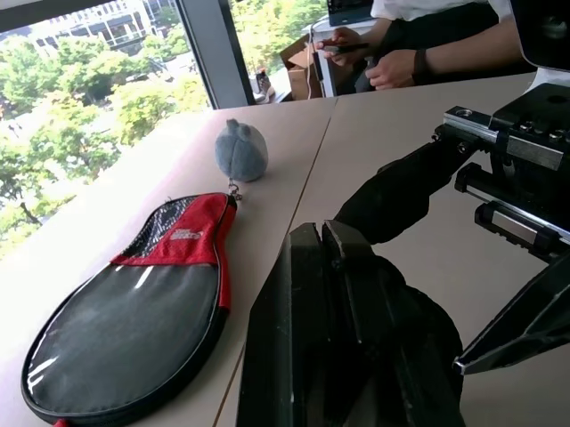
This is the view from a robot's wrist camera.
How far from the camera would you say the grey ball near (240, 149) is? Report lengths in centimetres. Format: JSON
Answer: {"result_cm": 42}
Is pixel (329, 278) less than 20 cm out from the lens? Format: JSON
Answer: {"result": true}
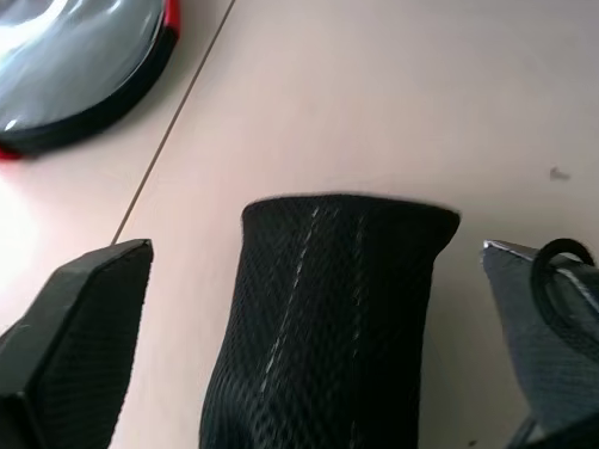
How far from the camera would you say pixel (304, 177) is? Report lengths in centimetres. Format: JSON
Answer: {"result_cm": 23}
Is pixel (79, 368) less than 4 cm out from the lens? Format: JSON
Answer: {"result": false}
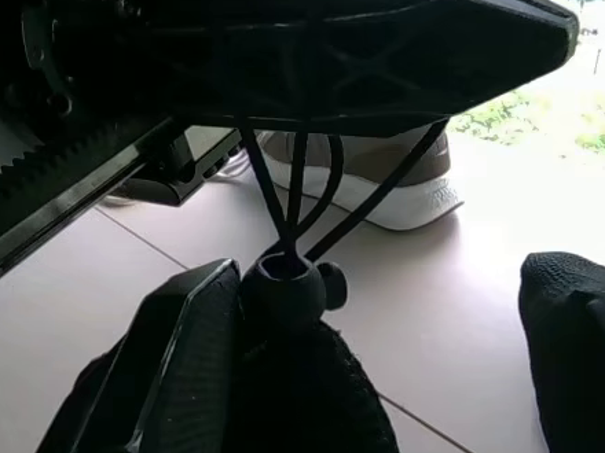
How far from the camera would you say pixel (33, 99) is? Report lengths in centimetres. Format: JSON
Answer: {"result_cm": 12}
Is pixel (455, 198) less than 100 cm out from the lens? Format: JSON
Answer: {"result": true}
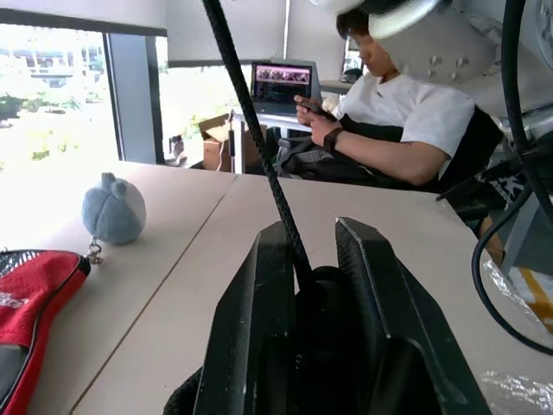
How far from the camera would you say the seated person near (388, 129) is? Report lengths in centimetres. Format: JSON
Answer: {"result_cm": 87}
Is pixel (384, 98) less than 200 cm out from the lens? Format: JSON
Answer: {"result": true}
